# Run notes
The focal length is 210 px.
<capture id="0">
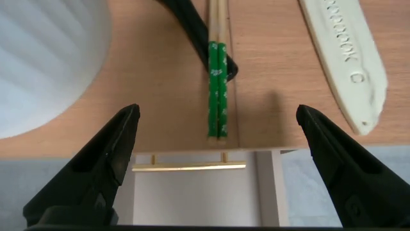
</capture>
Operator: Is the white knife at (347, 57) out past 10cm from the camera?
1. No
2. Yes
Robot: 2
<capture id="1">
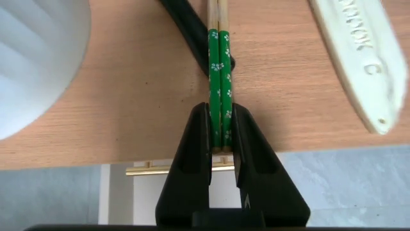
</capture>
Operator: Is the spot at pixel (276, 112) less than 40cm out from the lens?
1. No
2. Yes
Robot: 2
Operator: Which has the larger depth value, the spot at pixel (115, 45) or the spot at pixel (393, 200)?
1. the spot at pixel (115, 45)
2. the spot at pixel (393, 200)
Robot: 2
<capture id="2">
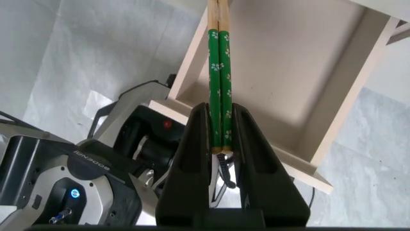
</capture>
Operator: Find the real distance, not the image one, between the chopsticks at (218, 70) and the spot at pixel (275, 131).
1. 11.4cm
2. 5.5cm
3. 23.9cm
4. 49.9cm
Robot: 4
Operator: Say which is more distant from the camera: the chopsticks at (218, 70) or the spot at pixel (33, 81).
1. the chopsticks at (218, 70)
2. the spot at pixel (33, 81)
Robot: 2
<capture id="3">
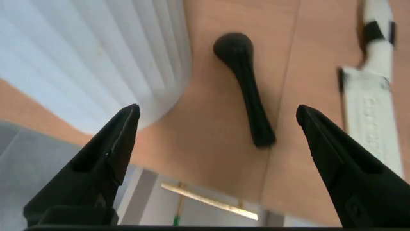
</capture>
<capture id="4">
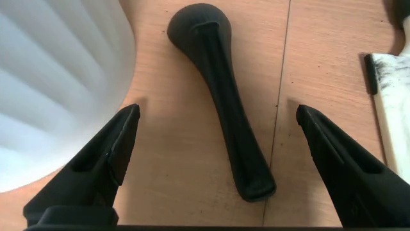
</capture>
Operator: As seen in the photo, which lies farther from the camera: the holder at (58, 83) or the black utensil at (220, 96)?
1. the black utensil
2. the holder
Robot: 1
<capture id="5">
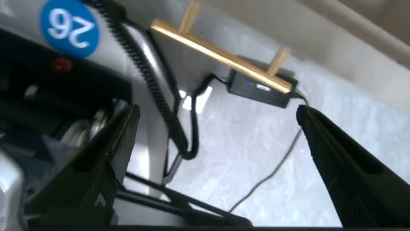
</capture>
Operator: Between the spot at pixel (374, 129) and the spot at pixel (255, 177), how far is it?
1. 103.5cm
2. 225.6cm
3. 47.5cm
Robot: 3
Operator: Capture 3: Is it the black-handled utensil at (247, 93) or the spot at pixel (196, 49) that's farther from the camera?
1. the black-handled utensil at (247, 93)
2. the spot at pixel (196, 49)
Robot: 2
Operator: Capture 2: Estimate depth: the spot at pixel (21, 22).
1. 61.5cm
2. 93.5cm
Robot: 2
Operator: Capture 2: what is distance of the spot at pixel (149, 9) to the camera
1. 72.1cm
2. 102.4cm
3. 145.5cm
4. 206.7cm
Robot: 2
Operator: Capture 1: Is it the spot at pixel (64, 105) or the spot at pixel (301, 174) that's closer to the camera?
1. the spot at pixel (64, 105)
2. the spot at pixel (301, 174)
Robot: 1
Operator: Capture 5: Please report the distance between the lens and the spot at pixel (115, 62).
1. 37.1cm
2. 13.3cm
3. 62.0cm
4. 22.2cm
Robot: 1
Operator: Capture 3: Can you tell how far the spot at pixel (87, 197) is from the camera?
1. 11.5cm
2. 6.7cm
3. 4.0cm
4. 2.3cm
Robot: 2
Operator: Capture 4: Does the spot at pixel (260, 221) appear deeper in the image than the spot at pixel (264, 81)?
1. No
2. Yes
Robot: 1
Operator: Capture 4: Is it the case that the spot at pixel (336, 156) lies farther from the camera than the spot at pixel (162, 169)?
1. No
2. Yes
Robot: 1
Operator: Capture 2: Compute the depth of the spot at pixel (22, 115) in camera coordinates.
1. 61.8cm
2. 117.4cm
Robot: 2
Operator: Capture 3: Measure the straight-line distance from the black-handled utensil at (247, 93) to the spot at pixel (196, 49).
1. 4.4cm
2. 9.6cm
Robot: 2
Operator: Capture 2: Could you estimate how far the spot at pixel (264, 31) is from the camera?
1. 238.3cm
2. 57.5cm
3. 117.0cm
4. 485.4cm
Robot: 2
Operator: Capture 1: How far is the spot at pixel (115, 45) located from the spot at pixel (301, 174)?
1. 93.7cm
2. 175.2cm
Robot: 1
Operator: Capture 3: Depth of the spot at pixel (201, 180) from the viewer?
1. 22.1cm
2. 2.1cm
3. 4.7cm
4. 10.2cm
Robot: 1
